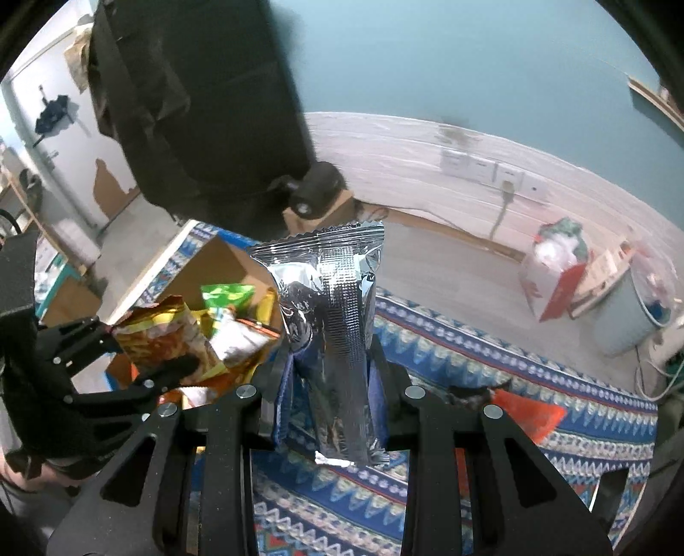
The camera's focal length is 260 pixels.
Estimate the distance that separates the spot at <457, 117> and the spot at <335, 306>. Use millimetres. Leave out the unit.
722
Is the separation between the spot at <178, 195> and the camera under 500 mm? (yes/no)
No.
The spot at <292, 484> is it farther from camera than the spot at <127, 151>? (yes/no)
No.
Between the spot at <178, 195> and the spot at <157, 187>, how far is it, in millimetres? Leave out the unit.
97
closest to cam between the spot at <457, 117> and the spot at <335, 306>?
spot at <335, 306>
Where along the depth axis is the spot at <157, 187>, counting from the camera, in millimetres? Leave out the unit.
697
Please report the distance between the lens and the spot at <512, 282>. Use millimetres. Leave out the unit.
719
